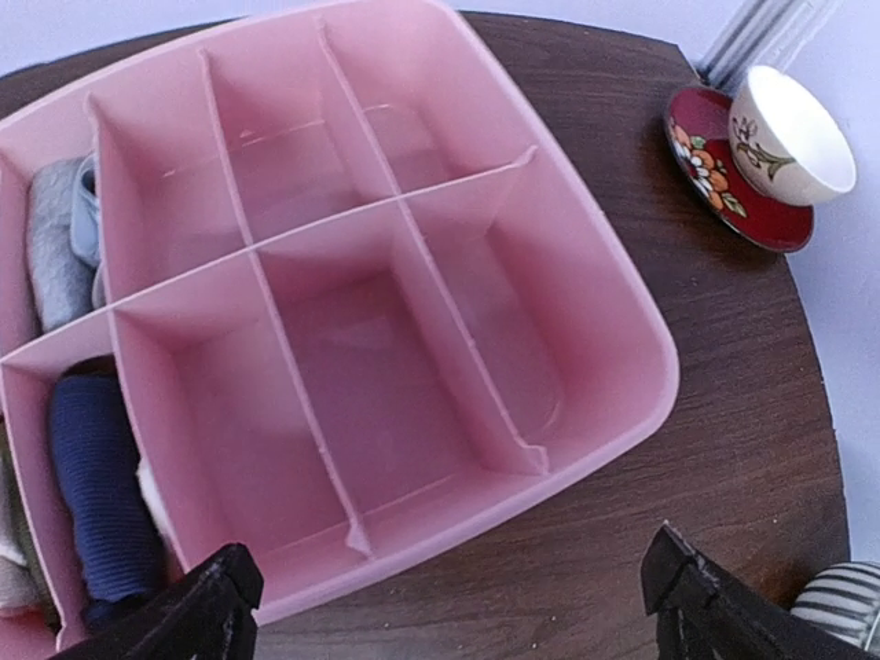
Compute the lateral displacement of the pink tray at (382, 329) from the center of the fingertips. left: 3.3cm
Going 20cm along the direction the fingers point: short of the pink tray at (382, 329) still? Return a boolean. false
